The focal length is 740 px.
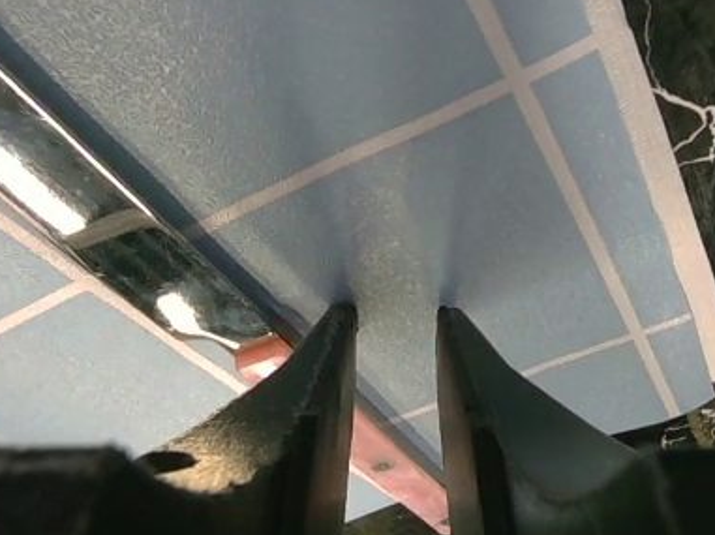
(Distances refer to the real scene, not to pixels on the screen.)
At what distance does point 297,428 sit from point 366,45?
0.053 meters

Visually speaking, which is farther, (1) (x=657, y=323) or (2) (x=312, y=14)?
(1) (x=657, y=323)

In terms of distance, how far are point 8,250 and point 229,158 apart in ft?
0.144

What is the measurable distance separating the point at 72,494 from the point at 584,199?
0.111 meters

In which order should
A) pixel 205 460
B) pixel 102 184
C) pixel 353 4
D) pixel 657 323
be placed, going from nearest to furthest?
pixel 205 460 → pixel 353 4 → pixel 102 184 → pixel 657 323

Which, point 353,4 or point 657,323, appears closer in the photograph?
point 353,4

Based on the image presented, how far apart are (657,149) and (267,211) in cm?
6.8

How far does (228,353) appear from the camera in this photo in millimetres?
157

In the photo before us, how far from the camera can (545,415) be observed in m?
0.091

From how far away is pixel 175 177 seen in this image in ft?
0.390

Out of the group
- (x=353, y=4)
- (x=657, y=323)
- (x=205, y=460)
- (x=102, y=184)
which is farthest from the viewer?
(x=657, y=323)

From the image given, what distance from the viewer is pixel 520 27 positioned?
4.01 inches

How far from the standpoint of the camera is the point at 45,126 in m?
0.110

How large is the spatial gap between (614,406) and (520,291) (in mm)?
62

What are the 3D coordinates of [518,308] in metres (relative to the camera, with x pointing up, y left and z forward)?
(-0.009, -0.034, 0.154)

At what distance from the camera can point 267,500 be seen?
0.226 ft

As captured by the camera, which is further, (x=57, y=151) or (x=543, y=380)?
(x=543, y=380)

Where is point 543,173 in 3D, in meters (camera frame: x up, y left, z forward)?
(0.016, -0.032, 0.125)

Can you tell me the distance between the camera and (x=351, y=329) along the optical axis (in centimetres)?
14.5

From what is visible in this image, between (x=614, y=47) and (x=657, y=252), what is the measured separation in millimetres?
53

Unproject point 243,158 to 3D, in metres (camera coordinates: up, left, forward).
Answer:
(0.017, 0.018, 0.117)

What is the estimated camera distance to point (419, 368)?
0.552 ft

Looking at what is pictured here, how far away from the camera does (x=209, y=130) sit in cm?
11.2
